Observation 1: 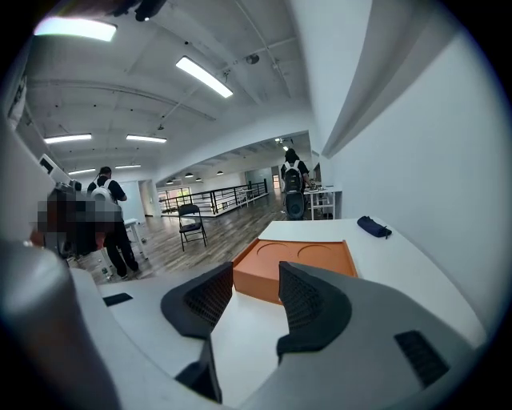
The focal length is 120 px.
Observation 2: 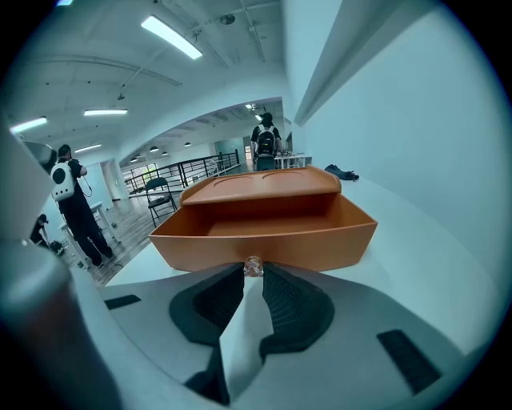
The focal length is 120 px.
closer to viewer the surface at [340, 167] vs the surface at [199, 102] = The surface at [340, 167].
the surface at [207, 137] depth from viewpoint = 4.02 meters.
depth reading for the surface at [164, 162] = 4.53 meters.
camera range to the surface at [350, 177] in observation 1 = 1.18 meters.
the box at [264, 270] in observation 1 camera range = 0.22 meters.
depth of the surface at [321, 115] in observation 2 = 1.05 meters.
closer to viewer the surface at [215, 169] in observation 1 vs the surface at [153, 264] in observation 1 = The surface at [153, 264] in observation 1.
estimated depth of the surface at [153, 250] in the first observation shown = 1.99 meters.
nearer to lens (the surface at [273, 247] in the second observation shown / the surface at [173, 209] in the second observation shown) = The surface at [273, 247] in the second observation shown.
